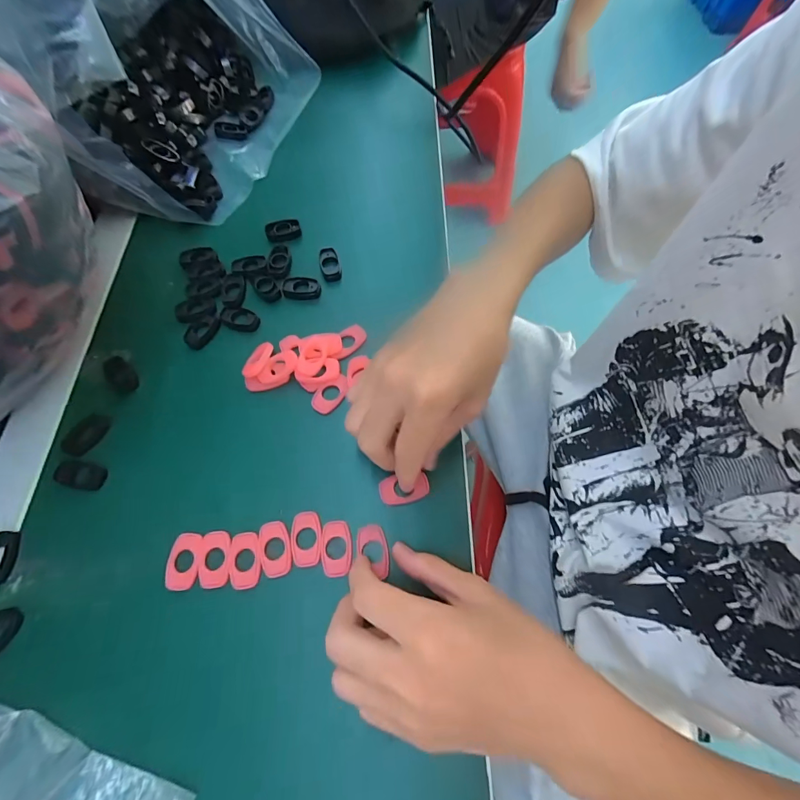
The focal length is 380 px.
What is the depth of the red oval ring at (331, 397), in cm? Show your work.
Endpoints: (312, 408), (348, 385)
True span ~ 3.1 cm
Apparent span = sqrt((348 - 312)**2 + (408 - 385)**2) = 43 px
Depth = focal length * true span / apparent span = 380 * 3.1 / 43 = 27.4 cm
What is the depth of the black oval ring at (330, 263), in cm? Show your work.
Endpoints: (324, 248), (334, 282)
True span ~ 3.1 cm
Apparent span = sqrt((334 - 324)**2 + (282 - 248)**2) = 35 px
Depth = focal length * true span / apparent span = 380 * 3.1 / 35 = 33.7 cm
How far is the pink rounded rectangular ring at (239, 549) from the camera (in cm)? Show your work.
Endpoints: (245, 532), (245, 590)
True span ~ 3.5 cm
Apparent span = 590 - 532 = 58 px
Depth = focal length * true span / apparent span = 380 * 3.5 / 58 = 22.9 cm
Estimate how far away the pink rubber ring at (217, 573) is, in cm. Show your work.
Endpoints: (216, 531), (212, 589)
True span ~ 3.6 cm
Apparent span = sqrt((216 - 212)**2 + (589 - 531)**2) = 58 px
Depth = focal length * true span / apparent span = 380 * 3.6 / 58 = 23.6 cm
